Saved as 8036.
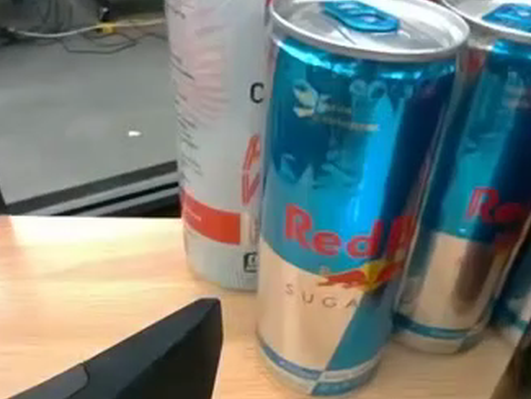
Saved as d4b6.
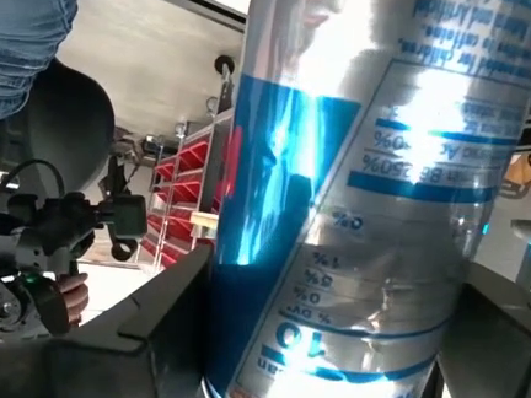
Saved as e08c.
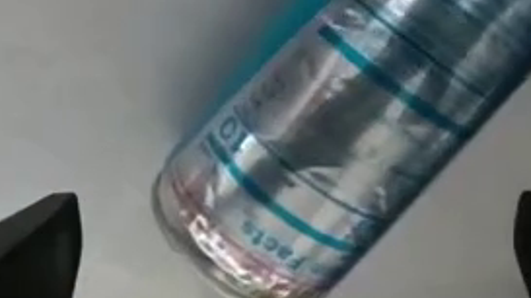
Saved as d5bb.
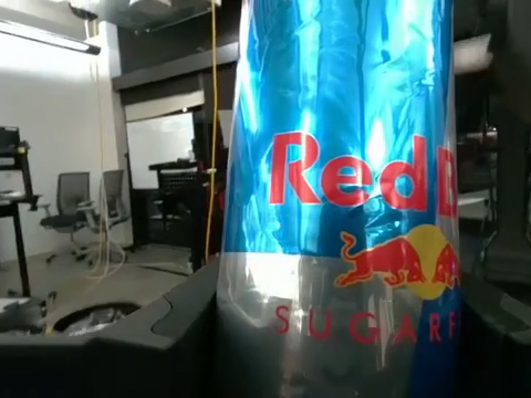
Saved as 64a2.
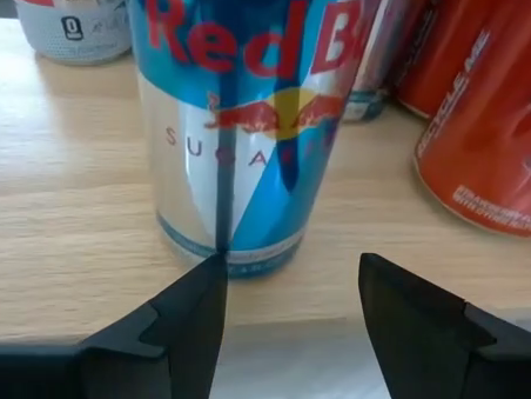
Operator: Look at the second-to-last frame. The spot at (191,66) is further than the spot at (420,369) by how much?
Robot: Approx. 378 centimetres
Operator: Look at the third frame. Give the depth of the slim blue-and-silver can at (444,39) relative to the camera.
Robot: Approx. 12 centimetres
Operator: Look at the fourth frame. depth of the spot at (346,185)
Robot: Approx. 7 centimetres
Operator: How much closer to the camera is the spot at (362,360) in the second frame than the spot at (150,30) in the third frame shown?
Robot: 9 centimetres
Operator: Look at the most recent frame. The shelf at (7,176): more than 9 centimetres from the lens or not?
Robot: Yes
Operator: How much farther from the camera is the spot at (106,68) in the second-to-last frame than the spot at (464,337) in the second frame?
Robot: 411 centimetres
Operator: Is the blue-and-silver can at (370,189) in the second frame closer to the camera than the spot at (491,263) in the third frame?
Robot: Yes
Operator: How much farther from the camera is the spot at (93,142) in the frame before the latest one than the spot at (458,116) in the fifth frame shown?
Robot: 400 centimetres
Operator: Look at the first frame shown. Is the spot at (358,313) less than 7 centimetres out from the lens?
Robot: No
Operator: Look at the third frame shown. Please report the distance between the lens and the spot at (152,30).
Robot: Approx. 16 centimetres
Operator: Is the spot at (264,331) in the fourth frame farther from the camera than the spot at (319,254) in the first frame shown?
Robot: No
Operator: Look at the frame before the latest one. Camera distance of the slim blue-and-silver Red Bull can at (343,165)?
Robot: Approx. 7 centimetres
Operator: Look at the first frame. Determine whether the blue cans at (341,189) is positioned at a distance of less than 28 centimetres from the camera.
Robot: Yes
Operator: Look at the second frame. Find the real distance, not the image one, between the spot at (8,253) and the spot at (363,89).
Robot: Approx. 46 centimetres
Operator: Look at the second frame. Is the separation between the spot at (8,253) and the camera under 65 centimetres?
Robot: Yes
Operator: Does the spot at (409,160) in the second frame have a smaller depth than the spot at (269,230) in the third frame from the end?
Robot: Yes
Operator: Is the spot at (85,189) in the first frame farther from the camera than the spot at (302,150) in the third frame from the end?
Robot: Yes
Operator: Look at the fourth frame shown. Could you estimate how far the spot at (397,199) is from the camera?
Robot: Approx. 7 centimetres
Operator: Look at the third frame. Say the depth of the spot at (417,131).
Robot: Approx. 13 centimetres
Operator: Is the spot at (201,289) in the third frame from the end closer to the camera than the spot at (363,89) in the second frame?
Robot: No
